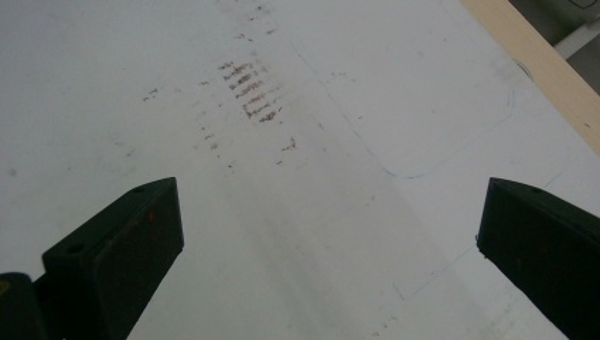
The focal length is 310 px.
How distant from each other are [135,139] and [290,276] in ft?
0.57

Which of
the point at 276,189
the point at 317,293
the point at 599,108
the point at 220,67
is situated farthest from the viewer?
the point at 599,108

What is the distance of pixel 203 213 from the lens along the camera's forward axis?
0.25m

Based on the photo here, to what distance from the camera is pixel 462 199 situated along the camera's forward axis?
27.6cm

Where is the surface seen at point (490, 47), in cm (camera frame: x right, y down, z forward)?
(21.0, -13.4, 33.5)

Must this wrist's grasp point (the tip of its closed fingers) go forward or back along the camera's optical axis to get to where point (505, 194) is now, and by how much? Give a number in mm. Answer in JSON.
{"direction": "back", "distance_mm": 27}

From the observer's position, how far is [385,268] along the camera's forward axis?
249mm

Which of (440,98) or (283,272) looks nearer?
(283,272)

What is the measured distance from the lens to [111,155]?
0.831 ft

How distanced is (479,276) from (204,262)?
225 mm

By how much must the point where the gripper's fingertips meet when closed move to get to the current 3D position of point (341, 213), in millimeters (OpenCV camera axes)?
(27, 30, 147)

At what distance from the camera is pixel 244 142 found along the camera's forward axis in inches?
10.58

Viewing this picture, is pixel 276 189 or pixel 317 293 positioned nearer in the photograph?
pixel 317 293

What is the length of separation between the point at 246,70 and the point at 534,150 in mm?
291

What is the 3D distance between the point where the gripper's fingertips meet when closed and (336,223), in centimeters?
15.0

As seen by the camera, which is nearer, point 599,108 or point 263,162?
point 263,162

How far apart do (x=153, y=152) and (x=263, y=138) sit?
0.306 feet

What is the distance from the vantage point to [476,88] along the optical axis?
315mm

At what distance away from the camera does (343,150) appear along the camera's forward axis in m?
0.28

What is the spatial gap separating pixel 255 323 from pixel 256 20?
0.28 meters

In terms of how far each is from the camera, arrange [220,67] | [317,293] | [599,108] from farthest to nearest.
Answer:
[599,108], [220,67], [317,293]

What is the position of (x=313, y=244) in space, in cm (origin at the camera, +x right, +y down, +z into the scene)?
(1.1, 6.1, 24.9)

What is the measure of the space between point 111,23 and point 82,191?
166 mm

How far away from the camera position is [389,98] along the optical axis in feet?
0.98

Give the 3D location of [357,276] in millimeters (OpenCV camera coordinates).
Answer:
(46, 86, 245)

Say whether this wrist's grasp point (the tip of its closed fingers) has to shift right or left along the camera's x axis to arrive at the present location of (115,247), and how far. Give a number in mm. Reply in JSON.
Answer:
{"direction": "left", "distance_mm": 46}

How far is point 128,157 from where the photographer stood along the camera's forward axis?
25.4 cm
